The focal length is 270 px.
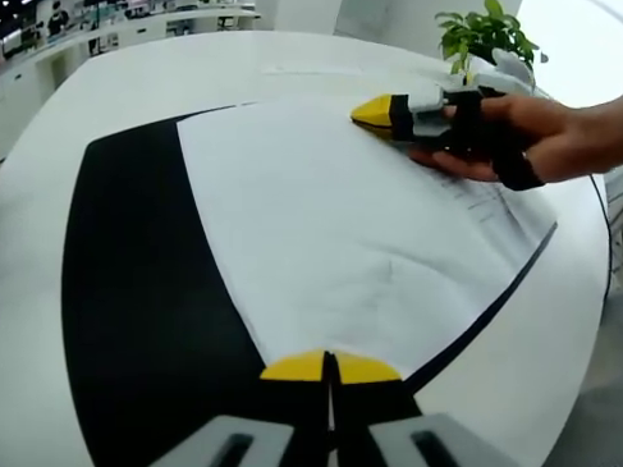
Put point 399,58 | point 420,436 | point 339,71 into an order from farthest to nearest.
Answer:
1. point 399,58
2. point 339,71
3. point 420,436

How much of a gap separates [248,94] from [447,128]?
0.832 ft

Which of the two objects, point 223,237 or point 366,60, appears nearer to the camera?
point 223,237

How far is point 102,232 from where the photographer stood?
14.7 cm

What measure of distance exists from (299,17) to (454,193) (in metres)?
2.894

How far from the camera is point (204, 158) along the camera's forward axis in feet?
0.692

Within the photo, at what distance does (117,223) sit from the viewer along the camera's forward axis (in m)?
0.154

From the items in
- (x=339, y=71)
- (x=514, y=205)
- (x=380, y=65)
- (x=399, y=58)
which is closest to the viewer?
(x=514, y=205)

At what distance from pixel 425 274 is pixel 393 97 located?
0.169 meters

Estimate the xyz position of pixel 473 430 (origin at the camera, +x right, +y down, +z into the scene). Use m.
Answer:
(0.088, 0.111, 0.099)

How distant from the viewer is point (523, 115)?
15.1 cm

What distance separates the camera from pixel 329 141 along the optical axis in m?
0.248

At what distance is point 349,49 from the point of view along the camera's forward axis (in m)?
0.710

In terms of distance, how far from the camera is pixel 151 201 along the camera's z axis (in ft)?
0.566

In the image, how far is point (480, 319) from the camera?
14.9cm

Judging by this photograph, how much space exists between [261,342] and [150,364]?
6.0 centimetres

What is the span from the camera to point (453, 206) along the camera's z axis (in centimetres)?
20.9

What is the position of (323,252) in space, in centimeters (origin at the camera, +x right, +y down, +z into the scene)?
(0.7, 1.2, 16.2)

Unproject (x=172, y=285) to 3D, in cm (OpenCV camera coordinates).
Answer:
(-7.8, 2.9, 13.5)

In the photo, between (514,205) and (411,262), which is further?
(514,205)

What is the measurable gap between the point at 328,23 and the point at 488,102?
10.054ft

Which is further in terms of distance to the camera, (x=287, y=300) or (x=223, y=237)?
(x=223, y=237)
